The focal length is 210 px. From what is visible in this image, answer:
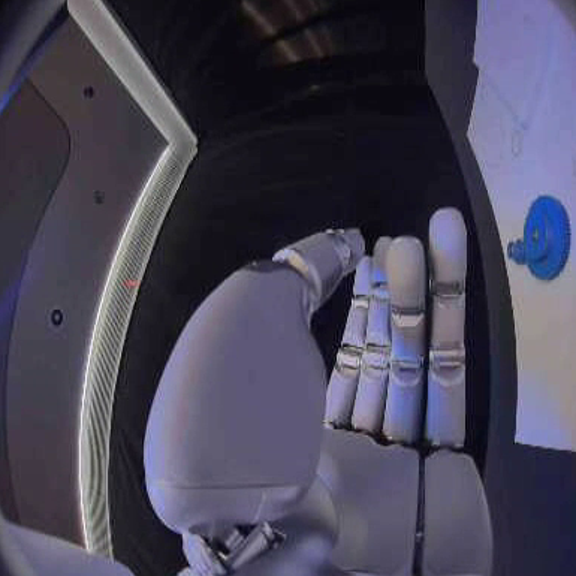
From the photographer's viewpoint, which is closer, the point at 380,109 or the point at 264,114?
the point at 380,109

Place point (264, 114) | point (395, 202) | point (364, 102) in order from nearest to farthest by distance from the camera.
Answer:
1. point (395, 202)
2. point (364, 102)
3. point (264, 114)

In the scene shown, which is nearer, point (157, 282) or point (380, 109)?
point (380, 109)

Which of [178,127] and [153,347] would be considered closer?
[153,347]

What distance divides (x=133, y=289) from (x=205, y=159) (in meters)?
0.849

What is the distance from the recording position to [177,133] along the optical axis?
52.25 inches

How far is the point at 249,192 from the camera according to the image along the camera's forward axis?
94.5 cm

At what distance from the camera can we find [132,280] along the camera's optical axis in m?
1.161

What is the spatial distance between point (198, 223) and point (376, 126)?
96.1cm

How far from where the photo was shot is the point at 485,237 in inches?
8.94

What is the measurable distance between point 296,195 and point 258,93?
2.631ft

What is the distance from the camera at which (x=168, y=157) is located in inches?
51.23

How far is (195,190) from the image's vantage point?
1201 millimetres

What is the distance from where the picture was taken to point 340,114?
0.858 m

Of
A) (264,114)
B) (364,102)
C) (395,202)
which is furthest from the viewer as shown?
(264,114)

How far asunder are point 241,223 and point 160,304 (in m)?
0.589

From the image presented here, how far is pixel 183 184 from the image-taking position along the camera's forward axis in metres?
1.329

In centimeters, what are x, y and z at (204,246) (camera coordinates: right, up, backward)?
(-41.7, 17.0, -97.4)

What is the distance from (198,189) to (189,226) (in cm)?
23.5

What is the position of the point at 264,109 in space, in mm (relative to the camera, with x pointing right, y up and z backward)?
(-178, 938, -1171)

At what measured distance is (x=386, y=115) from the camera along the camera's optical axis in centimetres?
73.2

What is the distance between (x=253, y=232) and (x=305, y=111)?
0.650m

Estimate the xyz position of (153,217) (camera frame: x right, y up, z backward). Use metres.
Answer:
(-0.945, 0.405, -1.250)
